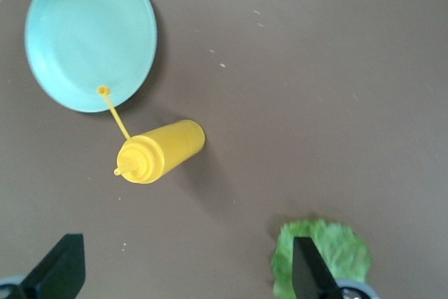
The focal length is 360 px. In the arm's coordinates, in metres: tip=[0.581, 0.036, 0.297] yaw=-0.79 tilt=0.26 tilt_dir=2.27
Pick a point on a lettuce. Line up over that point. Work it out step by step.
Lettuce: pixel (334, 253)
Where the gripper would land: (265, 139)
Gap right in the image ≈ 0.084 m
Gap up in the image ≈ -0.130 m
Image right, in the arm's axes = (cos(yaw), sin(yaw)) = (cos(-0.79), sin(-0.79)) = (0.704, -0.710)
Image up, in the arm's axes = (-sin(yaw), cos(yaw)) = (0.710, 0.704)
Move = gap right × image right + gap up × image up = 0.084 × (0.704, -0.710) + (-0.130) × (0.710, 0.704) = (-0.033, -0.151) m
Goal = tip + move = (0.581, 0.036) + (-0.033, -0.151) = (0.548, -0.115) m
Distance to move = √((-0.033)² + (-0.151)²) = 0.155 m
Lined up already (within 0.02 m)? 0.155 ≥ 0.02, so no
